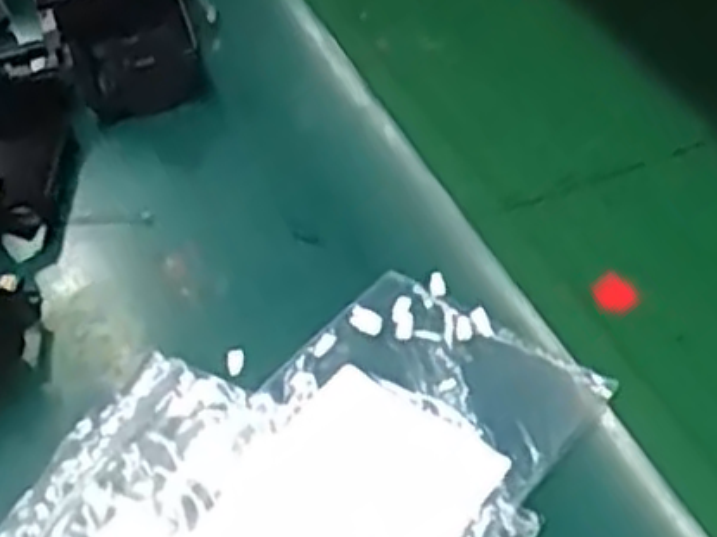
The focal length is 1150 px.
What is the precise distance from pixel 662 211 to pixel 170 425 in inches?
8.50

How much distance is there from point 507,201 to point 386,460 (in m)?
0.150

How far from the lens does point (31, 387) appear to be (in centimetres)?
42.6

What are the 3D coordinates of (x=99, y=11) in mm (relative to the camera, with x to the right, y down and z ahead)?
(-123, -122, 541)

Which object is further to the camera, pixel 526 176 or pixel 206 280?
pixel 526 176

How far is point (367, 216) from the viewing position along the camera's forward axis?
461 millimetres

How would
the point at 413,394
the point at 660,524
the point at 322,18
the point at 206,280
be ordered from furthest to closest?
the point at 322,18, the point at 206,280, the point at 413,394, the point at 660,524

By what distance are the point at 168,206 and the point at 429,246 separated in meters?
0.111

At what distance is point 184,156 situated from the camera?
49.4cm

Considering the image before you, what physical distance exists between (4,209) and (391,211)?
15.6cm

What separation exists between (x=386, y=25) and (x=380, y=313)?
0.231 m

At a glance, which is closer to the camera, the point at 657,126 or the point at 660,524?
the point at 660,524

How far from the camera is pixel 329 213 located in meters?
0.470

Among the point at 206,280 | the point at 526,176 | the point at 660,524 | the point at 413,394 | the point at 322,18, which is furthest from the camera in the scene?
the point at 322,18

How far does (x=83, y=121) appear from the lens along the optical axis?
0.522m

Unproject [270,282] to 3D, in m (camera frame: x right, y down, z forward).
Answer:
(-0.034, 0.005, 0.445)

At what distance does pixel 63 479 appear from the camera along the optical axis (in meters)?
0.385

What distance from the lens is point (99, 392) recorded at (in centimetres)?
40.9

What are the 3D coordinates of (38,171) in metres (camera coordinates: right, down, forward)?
(-0.139, -0.042, 0.502)

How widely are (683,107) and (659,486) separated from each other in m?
0.224

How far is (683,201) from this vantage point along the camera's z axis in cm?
47.4

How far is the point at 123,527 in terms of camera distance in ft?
1.222
